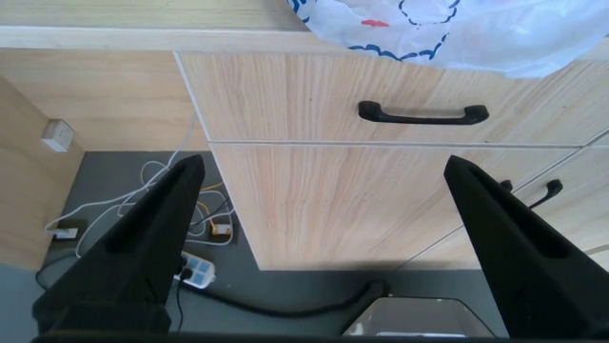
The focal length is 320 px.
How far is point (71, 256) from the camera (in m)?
0.997
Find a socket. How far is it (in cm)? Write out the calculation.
Pixel: (57, 136)
Edge pixels: (52, 149), (64, 122)
Size in the image = sqrt((64 - 52)^2 + (149 - 122)^2) = 30 px
Physical size: about 9.3 cm
Distance = focal length * physical size / size in the image = 320 * 9.3 / 30 = 99.2 cm
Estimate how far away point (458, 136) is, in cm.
35.8
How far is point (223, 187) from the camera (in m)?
1.110
